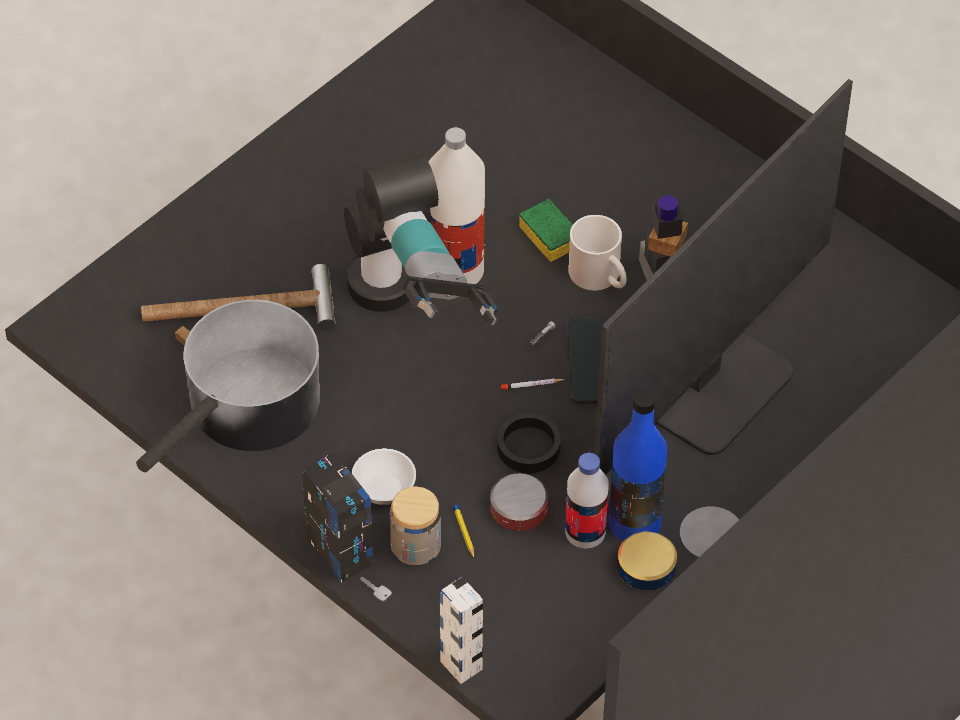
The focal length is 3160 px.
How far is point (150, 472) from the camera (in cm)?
576.5
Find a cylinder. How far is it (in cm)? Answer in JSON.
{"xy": [667, 208], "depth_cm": 474.6}
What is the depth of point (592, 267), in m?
4.843
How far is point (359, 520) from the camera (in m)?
4.463
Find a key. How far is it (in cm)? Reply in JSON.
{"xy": [378, 591], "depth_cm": 454.0}
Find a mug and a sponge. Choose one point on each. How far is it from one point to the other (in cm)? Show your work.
Mug: pixel (596, 253), depth ≈ 481.9 cm
Sponge: pixel (547, 229), depth ≈ 491.9 cm
Offset in the image plane ≈ 8.3 cm
Depth offset = 491.9 − 481.9 = 10.0 cm
Straight-line distance = √(offset in the image plane² + depth offset²) = √(8.3² + 10.0²) = 13.0 cm
